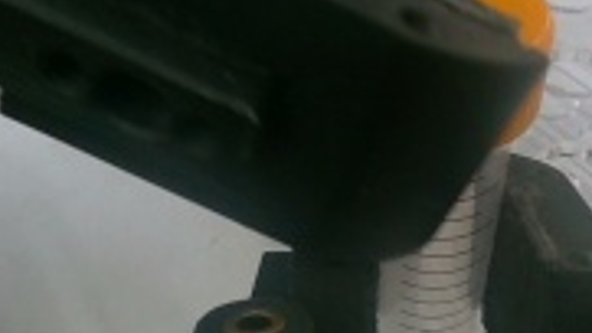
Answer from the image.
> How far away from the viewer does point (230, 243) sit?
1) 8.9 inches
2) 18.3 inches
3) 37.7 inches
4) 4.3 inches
1) 8.9 inches
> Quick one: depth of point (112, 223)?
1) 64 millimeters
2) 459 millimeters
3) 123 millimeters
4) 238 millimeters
4) 238 millimeters
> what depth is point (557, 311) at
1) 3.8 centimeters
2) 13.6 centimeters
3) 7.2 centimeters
3) 7.2 centimeters
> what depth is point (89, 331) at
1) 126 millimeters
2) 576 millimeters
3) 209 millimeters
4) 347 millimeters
3) 209 millimeters
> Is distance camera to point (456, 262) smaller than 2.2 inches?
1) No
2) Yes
1) No
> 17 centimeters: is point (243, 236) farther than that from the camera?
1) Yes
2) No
1) Yes
